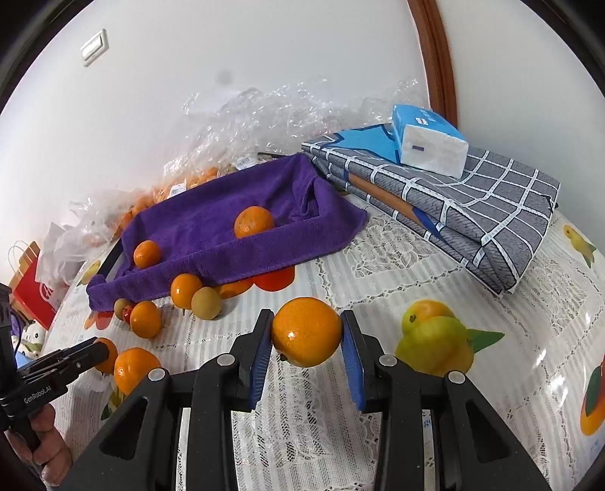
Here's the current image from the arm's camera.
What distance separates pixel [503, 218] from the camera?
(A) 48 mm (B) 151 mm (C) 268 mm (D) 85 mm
(B)
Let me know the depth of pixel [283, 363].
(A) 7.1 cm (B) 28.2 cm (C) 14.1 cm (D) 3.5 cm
(C)
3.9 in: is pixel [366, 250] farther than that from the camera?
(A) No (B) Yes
(B)
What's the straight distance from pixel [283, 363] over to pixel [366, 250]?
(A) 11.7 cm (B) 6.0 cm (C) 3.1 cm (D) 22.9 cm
(A)
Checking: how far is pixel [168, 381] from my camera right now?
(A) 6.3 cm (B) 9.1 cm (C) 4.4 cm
(A)
